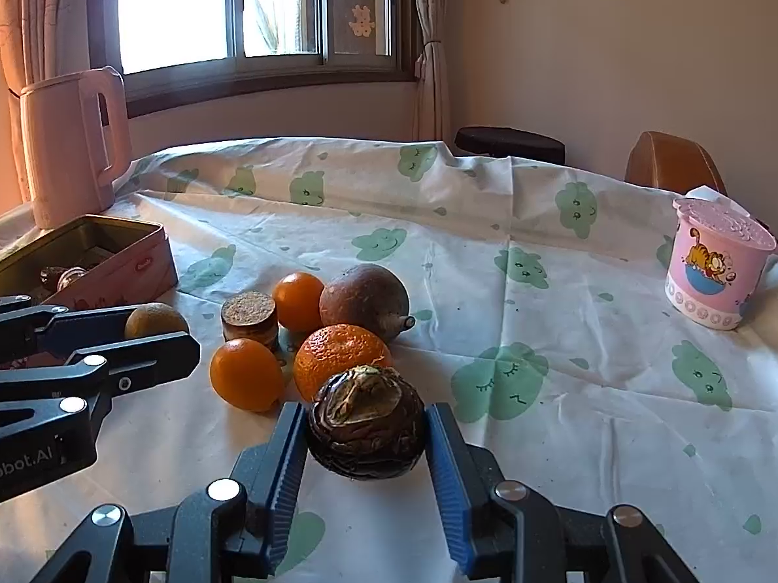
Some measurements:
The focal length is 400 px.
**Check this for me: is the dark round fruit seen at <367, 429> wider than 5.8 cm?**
No

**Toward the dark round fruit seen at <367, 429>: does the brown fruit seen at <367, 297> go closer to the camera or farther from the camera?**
closer

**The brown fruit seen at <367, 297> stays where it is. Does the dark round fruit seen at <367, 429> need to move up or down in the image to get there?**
up

